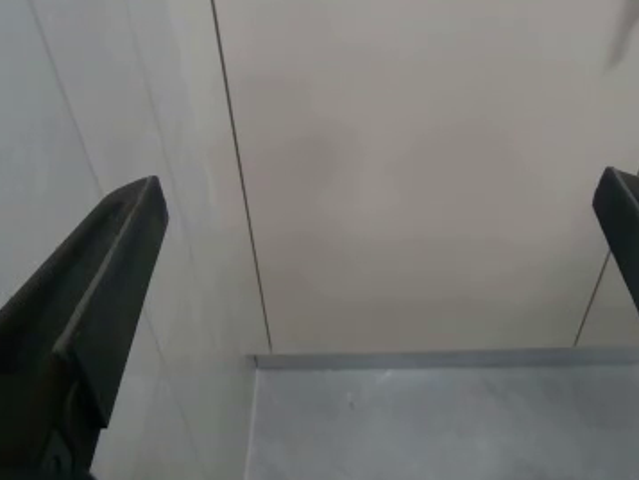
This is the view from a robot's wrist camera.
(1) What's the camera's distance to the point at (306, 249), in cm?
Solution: It's about 64.5 centimeters away.
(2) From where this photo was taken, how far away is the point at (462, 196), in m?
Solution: The depth is 0.594 meters.
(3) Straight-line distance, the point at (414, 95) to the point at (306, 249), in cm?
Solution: Around 21.6 centimeters, point to point.
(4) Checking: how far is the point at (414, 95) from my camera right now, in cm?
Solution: 51.1 centimeters.
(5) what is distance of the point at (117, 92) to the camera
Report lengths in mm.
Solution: It's 365 millimeters away.
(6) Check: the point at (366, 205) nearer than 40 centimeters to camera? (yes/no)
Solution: No
